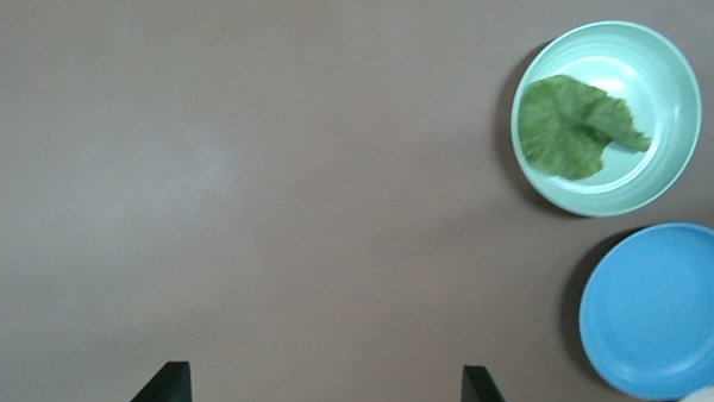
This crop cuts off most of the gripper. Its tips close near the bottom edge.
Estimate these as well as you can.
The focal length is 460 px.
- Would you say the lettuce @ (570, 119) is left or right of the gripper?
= right
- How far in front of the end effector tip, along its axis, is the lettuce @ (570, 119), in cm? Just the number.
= 33.5
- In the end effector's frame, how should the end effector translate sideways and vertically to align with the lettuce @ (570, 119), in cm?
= right: 23.7, up: 13.3
